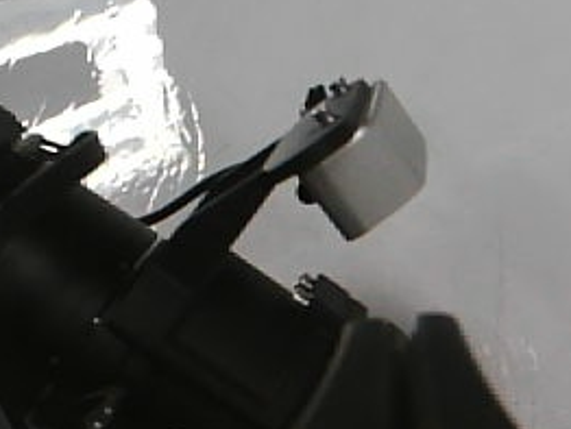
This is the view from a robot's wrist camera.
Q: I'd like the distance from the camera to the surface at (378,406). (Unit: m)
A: Approximately 0.093 m.
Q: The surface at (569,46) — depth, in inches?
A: Approximately 15.5 in.
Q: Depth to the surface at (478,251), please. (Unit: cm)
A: Approximately 39.1 cm.
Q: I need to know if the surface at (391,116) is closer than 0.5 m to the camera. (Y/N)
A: Y.
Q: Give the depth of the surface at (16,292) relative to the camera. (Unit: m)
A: Approximately 0.279 m.
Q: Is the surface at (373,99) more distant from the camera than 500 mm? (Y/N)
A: N.
